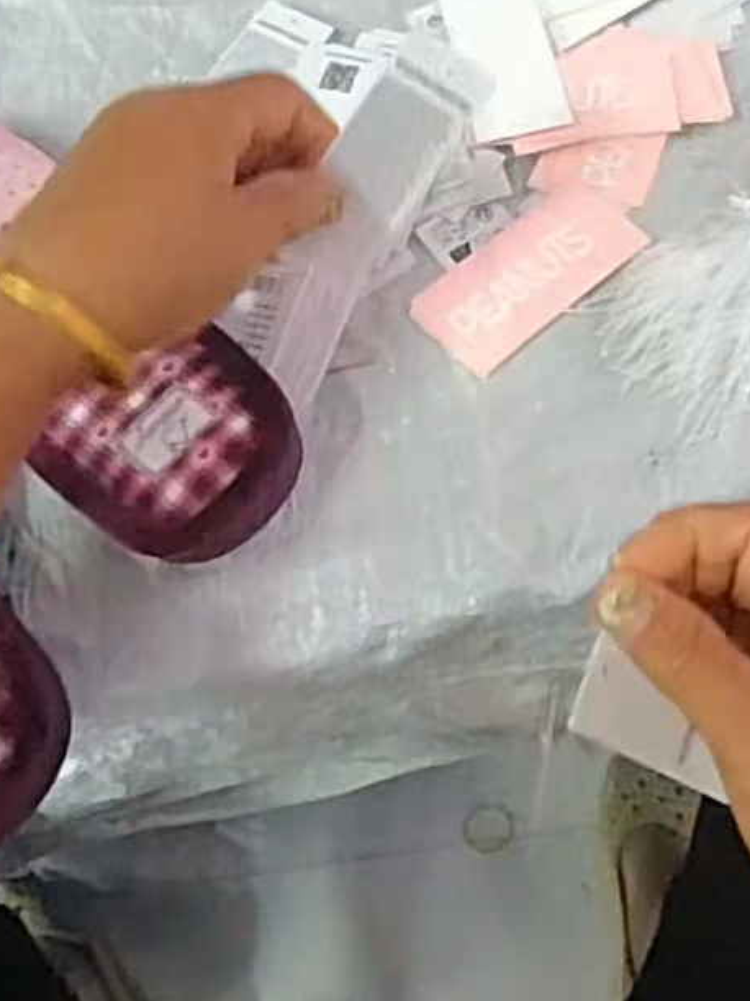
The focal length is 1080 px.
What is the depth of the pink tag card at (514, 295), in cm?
45.8
